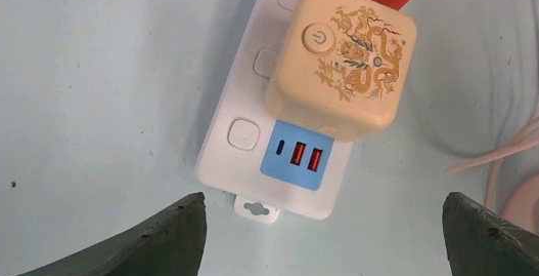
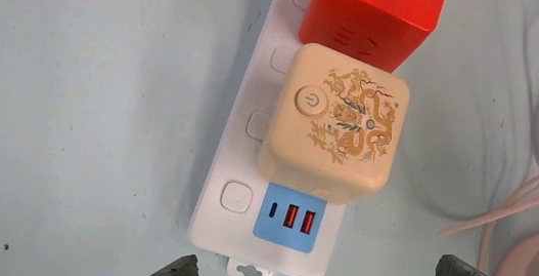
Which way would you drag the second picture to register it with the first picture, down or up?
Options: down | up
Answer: up
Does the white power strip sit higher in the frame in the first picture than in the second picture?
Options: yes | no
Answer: yes
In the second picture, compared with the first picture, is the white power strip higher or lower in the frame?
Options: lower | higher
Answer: lower
